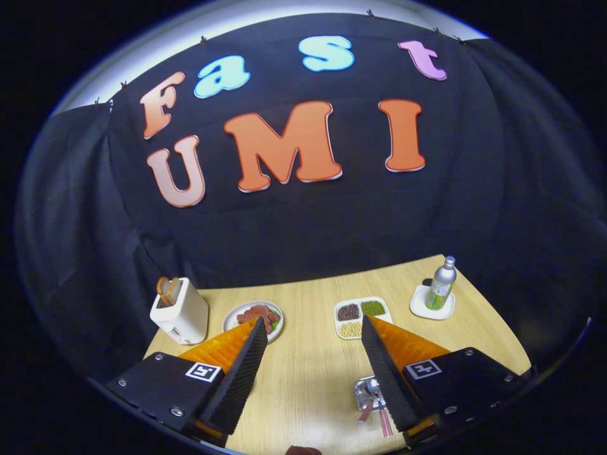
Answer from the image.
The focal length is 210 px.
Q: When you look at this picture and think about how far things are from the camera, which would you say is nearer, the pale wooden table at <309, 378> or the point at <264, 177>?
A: the pale wooden table at <309, 378>
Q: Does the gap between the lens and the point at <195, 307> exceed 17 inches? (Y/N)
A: Y
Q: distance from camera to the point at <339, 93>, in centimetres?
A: roughly 49.6 centimetres
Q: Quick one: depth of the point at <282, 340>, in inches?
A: roughly 19.1 inches
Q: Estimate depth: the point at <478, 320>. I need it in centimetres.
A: roughly 36.6 centimetres
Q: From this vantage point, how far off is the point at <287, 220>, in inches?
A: roughly 27.7 inches
